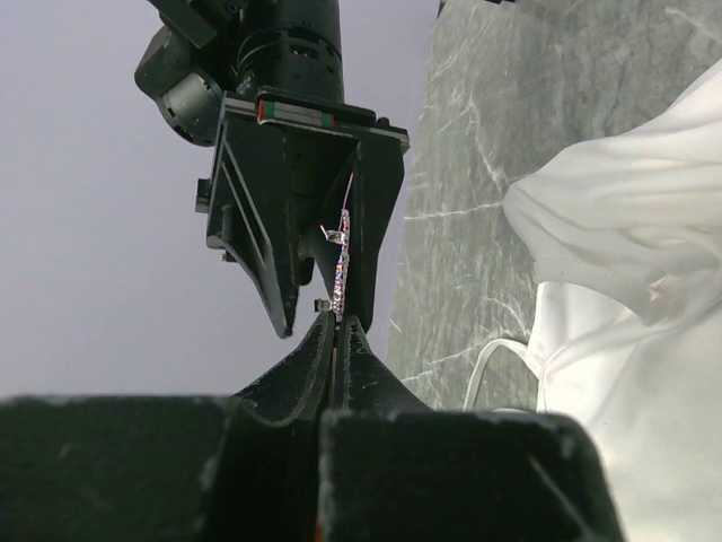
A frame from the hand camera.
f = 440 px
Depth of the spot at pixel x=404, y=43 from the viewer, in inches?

The spot at pixel x=404, y=43 sits about 27.5 in away.

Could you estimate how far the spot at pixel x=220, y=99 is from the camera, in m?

The camera is 0.256 m from the spot at pixel x=220, y=99.

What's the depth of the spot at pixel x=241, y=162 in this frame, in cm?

The depth is 15.7 cm.

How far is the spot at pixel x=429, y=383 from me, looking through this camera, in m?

Estimated at 0.437 m.

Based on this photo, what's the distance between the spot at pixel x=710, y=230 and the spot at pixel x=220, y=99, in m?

approx 0.242 m

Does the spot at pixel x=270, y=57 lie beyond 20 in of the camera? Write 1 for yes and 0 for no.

0

